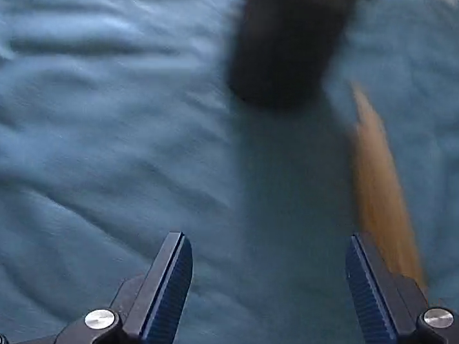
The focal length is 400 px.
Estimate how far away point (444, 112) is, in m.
0.303
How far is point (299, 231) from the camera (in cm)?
20.3
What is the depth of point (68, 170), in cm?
19.2
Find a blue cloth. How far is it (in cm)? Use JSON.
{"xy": [45, 115], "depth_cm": 21.0}
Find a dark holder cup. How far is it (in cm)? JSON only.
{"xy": [296, 13], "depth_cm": 20.1}
